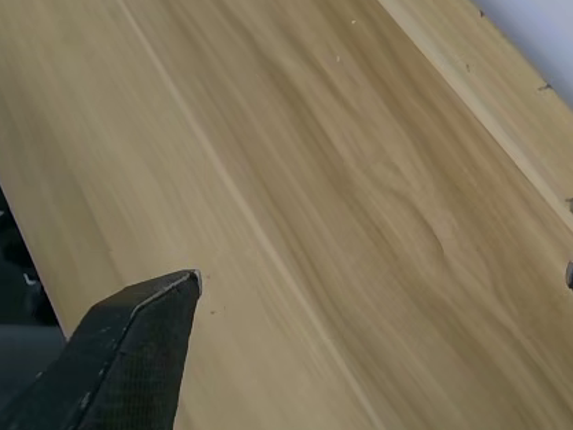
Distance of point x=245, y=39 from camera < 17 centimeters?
no
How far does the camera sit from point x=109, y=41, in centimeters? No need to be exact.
The depth is 28 centimeters.
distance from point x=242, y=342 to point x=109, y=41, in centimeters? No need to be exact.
~17 centimeters
